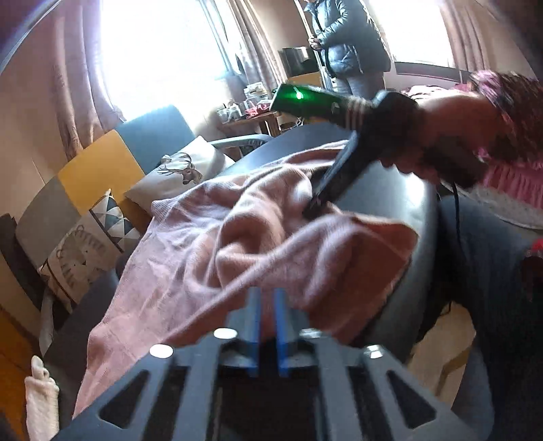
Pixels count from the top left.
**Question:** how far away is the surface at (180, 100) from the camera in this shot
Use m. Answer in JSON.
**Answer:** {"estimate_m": 1.11}

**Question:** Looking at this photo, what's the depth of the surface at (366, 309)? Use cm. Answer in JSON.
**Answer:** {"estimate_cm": 16}

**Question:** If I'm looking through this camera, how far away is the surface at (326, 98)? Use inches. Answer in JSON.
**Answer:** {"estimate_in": 5}

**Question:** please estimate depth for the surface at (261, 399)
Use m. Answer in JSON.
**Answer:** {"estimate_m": 0.14}

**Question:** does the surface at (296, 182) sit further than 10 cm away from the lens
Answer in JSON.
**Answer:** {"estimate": true}

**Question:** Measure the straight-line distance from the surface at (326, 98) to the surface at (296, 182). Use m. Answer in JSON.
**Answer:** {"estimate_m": 0.16}

